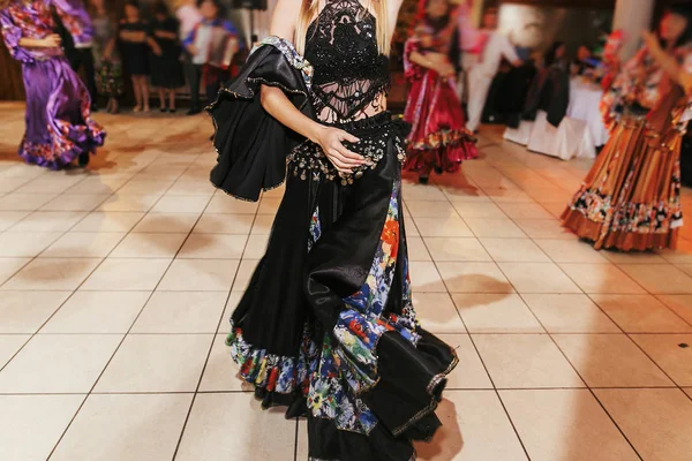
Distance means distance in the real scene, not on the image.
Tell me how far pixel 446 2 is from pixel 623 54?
1.51 meters

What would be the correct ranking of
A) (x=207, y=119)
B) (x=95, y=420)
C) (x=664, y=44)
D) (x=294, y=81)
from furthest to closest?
(x=207, y=119) → (x=664, y=44) → (x=95, y=420) → (x=294, y=81)

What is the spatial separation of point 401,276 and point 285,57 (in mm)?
800

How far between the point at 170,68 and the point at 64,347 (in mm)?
7503

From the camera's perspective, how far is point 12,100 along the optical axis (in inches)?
359

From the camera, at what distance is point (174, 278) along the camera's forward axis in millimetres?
2932

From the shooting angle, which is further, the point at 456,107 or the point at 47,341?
the point at 456,107

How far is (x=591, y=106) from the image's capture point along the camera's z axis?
20.7ft

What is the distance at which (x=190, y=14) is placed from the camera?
543 cm

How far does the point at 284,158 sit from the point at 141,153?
188 inches

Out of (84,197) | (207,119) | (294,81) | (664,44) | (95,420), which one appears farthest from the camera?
(207,119)

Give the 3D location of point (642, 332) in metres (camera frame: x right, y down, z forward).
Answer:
(1.52, 0.52, 2.59)

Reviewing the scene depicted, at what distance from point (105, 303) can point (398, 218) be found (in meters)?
1.83

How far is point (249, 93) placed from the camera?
146cm

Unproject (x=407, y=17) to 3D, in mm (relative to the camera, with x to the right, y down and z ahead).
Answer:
(1098, -3785, 8977)

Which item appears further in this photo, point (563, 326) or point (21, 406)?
point (563, 326)

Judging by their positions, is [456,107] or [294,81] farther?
[456,107]

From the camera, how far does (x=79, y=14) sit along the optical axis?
4.61 metres

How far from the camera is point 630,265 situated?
340 cm

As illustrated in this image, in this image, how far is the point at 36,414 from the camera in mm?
1901

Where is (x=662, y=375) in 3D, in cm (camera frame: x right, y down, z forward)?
(142, 65, 226)

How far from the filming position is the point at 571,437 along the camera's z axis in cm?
189

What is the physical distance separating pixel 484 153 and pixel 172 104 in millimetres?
5448
